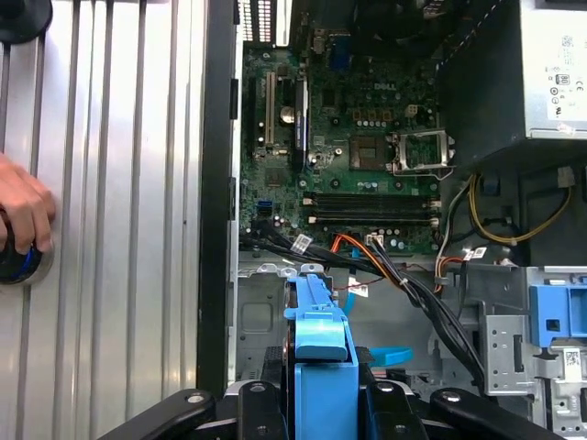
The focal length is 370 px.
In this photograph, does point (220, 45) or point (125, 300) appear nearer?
point (220, 45)

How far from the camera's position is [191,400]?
0.338 feet

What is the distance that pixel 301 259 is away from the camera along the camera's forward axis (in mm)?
359

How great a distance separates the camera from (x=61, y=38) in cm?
44.3

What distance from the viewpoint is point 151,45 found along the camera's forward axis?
448 mm

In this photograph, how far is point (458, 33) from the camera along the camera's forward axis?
1.257ft

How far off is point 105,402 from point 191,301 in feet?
0.485

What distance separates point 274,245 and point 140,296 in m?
0.180

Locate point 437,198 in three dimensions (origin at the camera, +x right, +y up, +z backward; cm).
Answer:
(16.9, 3.0, -42.2)

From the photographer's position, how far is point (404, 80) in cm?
44.0

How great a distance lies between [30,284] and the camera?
0.415 m

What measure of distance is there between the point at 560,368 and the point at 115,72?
0.541 meters

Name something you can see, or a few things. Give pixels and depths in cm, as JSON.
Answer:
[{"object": "green motherboard", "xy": [367, 165], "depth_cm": 42.7}]

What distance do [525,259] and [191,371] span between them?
409 mm

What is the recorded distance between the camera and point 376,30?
35.3cm

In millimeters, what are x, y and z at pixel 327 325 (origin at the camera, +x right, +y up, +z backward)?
(12, -35, -124)

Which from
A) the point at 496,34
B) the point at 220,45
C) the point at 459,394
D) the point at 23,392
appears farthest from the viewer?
the point at 23,392

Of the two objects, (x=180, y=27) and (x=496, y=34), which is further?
(x=180, y=27)
